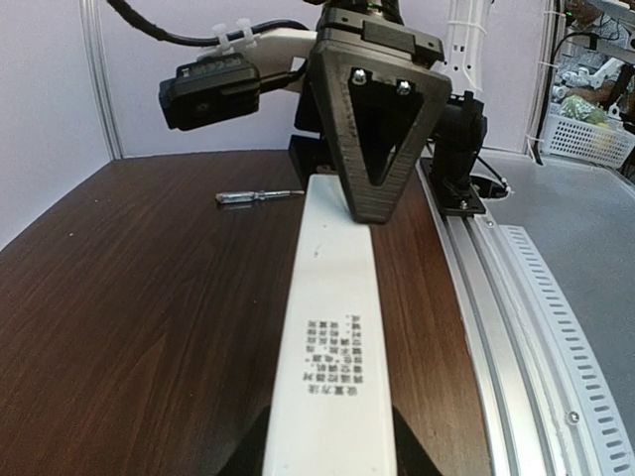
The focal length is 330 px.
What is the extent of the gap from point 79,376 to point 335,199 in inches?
10.79

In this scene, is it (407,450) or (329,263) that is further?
(329,263)

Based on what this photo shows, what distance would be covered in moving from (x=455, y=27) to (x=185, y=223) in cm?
45.7

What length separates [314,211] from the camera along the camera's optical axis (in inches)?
5.71

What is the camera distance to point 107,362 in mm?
245

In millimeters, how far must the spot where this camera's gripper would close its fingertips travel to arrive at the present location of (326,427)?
28

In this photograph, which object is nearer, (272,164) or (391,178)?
(391,178)

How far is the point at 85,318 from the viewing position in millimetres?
285

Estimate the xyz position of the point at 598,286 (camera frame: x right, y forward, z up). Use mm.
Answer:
(324, 306, -45)

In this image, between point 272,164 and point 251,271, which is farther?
point 272,164

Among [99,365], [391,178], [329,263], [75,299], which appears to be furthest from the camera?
[75,299]

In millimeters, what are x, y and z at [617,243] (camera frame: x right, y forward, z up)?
(439, 373, 7)

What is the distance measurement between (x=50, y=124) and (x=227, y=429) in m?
0.72

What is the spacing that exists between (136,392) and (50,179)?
0.60 metres

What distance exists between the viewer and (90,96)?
2.046ft

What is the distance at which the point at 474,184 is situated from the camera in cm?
52.2

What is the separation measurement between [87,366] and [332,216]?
269 millimetres

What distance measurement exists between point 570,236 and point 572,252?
41mm

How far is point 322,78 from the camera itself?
132 millimetres

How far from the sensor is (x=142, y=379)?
235 mm

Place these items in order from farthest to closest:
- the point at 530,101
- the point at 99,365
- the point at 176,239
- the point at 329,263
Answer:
the point at 530,101 > the point at 176,239 > the point at 99,365 > the point at 329,263

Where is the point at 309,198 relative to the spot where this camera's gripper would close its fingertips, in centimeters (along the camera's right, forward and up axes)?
(-0.9, 6.1, 7.6)

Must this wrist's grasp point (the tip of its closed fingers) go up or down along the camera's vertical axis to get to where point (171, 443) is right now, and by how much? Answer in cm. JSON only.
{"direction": "down", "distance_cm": 8.6}

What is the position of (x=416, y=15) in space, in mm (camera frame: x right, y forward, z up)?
(169, 509, 437)

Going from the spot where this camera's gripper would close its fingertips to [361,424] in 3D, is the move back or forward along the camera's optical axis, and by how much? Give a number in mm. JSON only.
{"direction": "back", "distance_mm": 25}

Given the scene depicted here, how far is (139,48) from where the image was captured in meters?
0.59

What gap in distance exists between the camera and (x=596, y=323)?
0.858 ft
